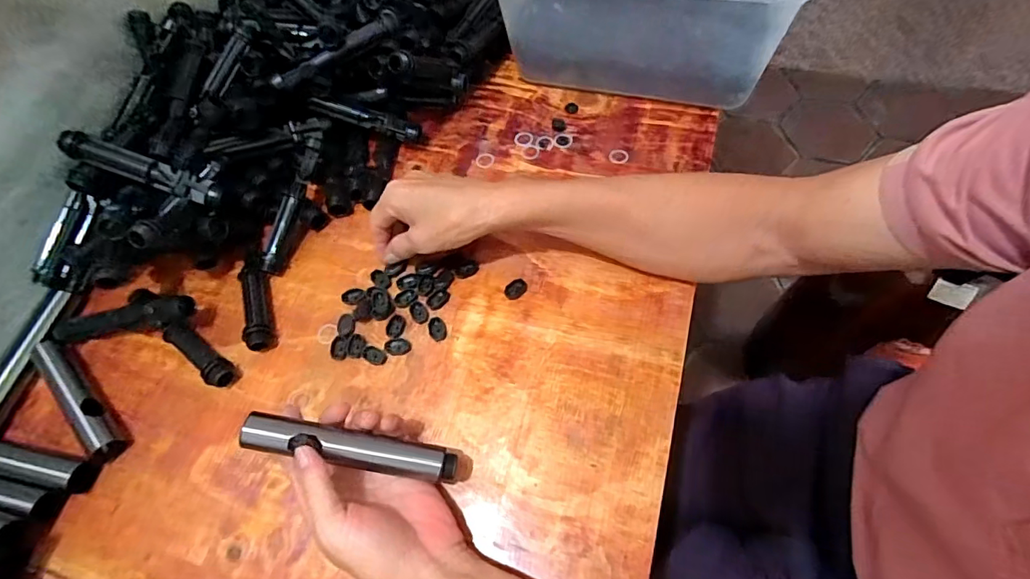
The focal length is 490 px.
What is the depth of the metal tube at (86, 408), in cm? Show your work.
Opposite edges: (42, 341), (114, 459)
True span ≈ 12.2 cm
Span in the image = sqrt((114 - 42)^2 + (459 - 341)^2) = 138 px
Depth = focal length * true span / span in the image = 490 * 12.2 / 138 = 43.3 cm
